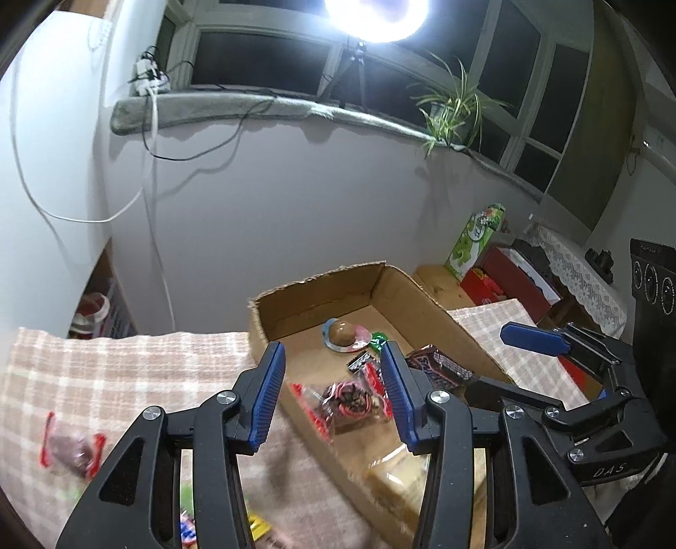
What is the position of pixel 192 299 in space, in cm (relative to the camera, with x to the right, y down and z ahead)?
(-41.1, 5.4, 67.9)

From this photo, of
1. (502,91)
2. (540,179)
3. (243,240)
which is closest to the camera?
(243,240)

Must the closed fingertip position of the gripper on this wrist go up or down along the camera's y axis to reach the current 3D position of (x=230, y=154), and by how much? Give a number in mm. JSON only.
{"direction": "up", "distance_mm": 302}

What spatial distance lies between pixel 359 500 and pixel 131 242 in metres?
0.687

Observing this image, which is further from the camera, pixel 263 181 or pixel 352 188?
pixel 352 188

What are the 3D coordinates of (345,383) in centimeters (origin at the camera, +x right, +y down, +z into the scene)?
(1.0, 8.2, 19.6)

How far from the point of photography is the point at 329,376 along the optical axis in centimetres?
22.9

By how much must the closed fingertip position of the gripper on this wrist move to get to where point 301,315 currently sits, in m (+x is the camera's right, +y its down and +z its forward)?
(-0.030, -0.001, 0.122)

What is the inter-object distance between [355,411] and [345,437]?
1.30 inches

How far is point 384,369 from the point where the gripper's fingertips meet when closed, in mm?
32

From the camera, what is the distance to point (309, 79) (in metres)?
1.001

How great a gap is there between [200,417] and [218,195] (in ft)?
1.830

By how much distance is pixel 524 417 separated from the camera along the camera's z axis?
5.8cm

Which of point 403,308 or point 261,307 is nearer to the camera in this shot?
point 261,307

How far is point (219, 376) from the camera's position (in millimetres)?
203

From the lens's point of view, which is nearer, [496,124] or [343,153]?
[343,153]

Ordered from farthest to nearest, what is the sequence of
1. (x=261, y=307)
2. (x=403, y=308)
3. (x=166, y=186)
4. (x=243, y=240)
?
(x=243, y=240) → (x=166, y=186) → (x=403, y=308) → (x=261, y=307)

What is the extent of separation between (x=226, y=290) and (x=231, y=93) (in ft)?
1.695

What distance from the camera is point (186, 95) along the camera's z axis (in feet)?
1.154

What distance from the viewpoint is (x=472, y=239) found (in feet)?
2.767

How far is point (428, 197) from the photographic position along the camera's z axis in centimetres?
72.4

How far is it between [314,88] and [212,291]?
108.8cm

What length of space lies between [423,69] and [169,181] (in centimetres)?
144.3

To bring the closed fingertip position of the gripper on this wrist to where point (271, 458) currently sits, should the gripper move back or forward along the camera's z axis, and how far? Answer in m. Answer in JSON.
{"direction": "forward", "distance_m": 0.033}

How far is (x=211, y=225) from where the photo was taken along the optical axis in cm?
56.1

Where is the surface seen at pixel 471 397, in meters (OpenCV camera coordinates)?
(0.071, 0.060, 0.110)

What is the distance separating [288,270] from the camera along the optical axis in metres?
0.732
